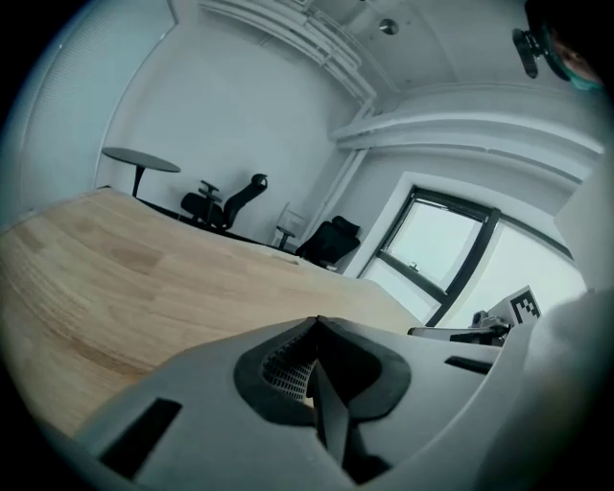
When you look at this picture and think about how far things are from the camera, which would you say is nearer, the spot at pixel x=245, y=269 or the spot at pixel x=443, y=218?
the spot at pixel x=245, y=269
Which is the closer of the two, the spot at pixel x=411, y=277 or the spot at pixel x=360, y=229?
the spot at pixel x=411, y=277
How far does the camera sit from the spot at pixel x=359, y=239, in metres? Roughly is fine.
around 1.6 m
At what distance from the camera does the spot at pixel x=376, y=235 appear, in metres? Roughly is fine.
around 1.6 m
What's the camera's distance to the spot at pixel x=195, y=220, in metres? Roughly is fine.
around 1.3 m
